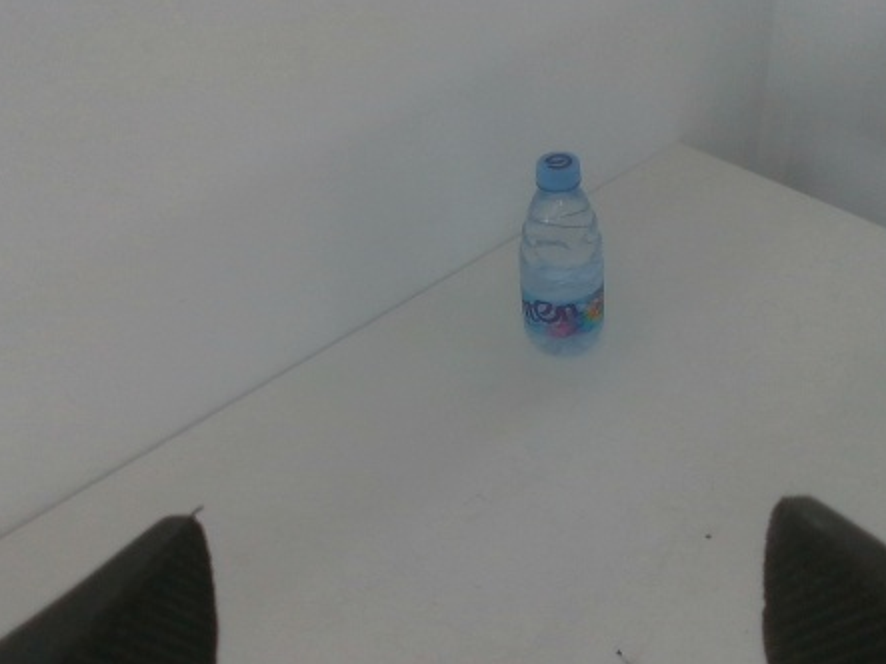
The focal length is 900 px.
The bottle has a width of 2.3 inches.
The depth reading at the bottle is 25.8 inches.
